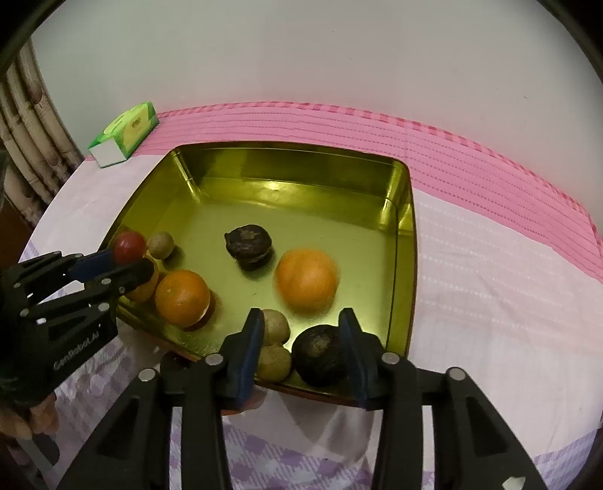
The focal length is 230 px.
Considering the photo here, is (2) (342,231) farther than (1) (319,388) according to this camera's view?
Yes

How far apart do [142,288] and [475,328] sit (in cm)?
26.5

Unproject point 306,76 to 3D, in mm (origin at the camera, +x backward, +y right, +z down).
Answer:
(-279, 11, -279)

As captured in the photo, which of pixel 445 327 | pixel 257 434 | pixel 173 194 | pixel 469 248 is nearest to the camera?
pixel 257 434

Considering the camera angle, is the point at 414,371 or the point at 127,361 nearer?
the point at 414,371

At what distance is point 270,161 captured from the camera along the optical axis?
0.688 ft

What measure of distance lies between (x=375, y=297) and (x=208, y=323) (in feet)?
0.416

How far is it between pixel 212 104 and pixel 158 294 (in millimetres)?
397

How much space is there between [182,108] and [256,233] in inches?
16.92

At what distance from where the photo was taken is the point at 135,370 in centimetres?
14.3

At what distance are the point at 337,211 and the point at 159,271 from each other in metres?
0.174

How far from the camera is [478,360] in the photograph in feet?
0.416

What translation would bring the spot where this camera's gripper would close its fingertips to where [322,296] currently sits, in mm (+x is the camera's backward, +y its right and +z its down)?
(-18, 13, -12)

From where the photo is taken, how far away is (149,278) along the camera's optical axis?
0.491 feet

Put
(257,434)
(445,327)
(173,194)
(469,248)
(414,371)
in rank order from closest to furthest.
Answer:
(414,371) < (257,434) < (445,327) < (469,248) < (173,194)

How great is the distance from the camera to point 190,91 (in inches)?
13.44

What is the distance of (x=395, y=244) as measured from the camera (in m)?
0.183

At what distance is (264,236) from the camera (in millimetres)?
174

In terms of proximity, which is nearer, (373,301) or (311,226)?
(373,301)

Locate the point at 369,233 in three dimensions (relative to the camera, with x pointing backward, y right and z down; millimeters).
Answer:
(-192, 60, -21)

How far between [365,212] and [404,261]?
7.1 centimetres

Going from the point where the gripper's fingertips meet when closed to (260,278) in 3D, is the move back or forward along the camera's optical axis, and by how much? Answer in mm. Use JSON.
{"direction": "forward", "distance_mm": 50}

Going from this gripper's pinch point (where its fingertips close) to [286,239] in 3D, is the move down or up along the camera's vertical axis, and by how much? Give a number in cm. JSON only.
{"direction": "up", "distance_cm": 5.1}

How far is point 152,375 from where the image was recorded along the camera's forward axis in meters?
0.063

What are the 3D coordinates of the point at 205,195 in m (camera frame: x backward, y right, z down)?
(-0.233, -0.103, -0.067)

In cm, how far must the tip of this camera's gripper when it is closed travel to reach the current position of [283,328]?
1.7

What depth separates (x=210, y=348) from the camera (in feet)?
0.503
